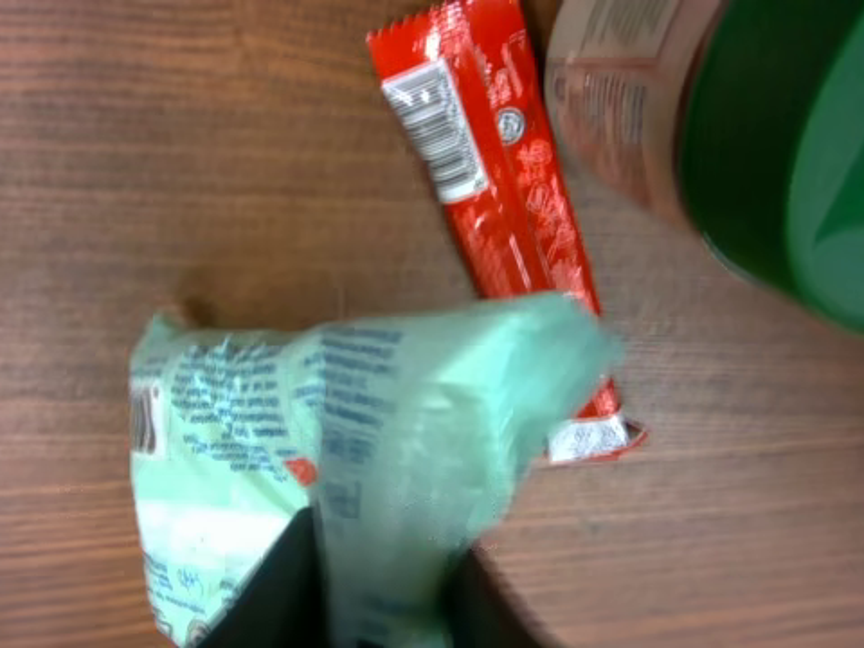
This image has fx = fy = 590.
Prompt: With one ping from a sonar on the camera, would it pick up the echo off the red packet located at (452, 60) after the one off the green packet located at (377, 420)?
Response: yes

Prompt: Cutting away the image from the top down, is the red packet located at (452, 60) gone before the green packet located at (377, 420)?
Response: yes

